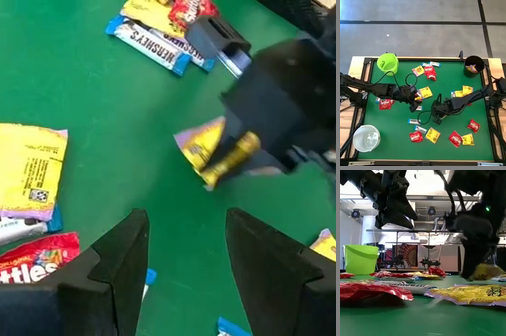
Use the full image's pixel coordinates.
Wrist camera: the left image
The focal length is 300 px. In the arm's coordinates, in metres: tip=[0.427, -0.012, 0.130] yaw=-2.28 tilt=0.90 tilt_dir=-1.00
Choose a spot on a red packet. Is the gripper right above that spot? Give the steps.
Red packet: at (3, 261)
Spot straight below the gripper: (114, 280)
Gap right in the picture ≈ -0.075 m
Gap up in the picture ≈ 0.006 m
Picture right, in the arm's axes = (cos(yaw), sin(yaw)) = (cos(-2.28), sin(-2.28)) = (-0.651, -0.759)
Picture up, in the arm's axes = (-sin(yaw), cos(yaw)) = (0.759, -0.651)
Move = gap right · picture right + gap up · picture up = -0.075 · (-0.651, -0.759) + 0.006 · (0.759, -0.651) = (0.053, 0.053) m
Target = tip + move = (0.427, -0.012) + (0.053, 0.053) = (0.480, 0.041) m
Distance to move = √(0.053² + 0.053²) = 0.075 m
Lined up (within 0.02 m)? 0.075 ≥ 0.02, so no
